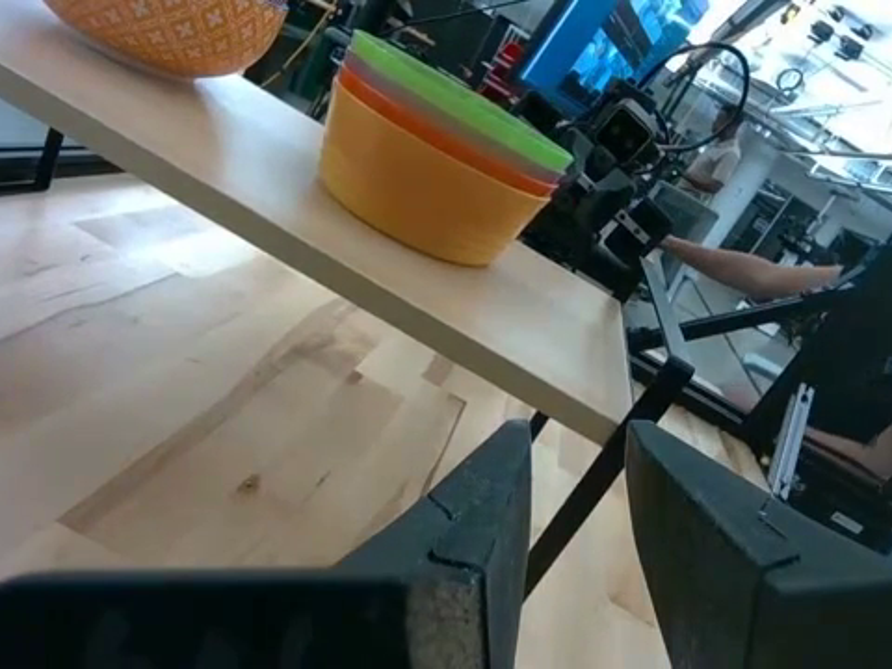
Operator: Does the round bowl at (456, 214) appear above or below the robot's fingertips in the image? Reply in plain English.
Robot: The round bowl at (456, 214) appears above the robot's fingertips in the image.
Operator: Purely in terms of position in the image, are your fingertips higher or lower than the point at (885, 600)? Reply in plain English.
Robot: The fingertips are higher in the image.
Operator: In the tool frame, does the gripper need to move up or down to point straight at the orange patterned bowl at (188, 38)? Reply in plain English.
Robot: Move the gripper up.
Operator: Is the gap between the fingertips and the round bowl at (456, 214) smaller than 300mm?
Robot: yes
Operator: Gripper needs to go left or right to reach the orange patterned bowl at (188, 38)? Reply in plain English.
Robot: Looks like left.
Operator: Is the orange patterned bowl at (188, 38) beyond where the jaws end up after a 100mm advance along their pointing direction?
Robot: yes
